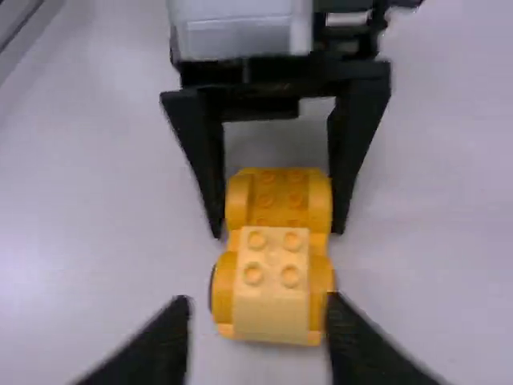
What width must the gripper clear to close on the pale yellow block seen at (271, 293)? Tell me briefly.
I'd put it at 30 mm.
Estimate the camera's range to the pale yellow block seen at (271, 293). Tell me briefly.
128 mm.
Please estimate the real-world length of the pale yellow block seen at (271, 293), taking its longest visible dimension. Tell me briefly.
It comes to about 48 mm.
